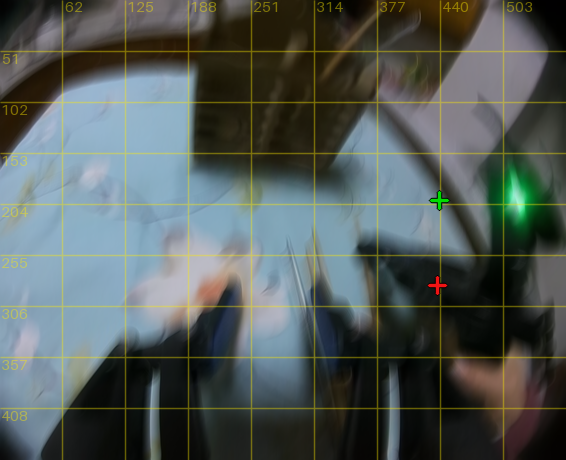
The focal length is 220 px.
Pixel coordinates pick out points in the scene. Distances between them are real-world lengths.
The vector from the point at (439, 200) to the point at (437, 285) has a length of 36 centimetres.
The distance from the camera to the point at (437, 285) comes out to 9 centimetres.
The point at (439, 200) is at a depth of 34 centimetres.
